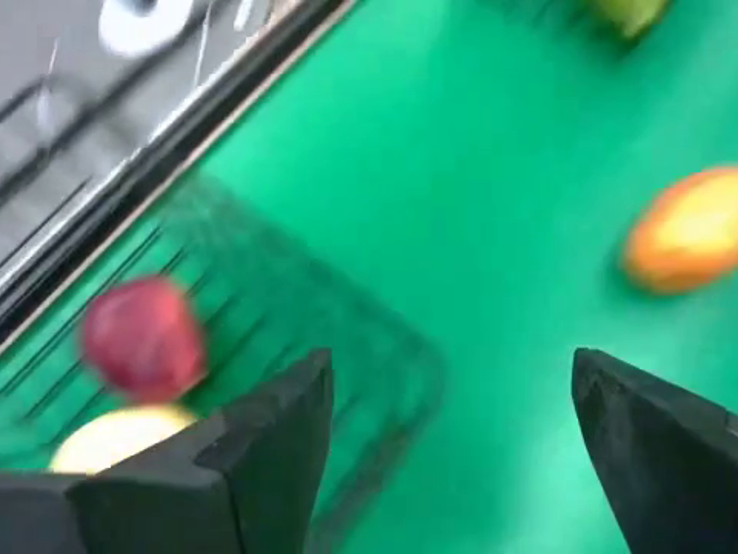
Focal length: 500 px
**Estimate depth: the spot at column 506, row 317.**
about 323 mm

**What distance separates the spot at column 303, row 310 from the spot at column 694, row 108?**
about 323 mm

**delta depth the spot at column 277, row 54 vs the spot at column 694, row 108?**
about 67 mm

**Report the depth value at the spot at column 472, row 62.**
about 395 mm

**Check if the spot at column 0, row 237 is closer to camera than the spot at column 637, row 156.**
no

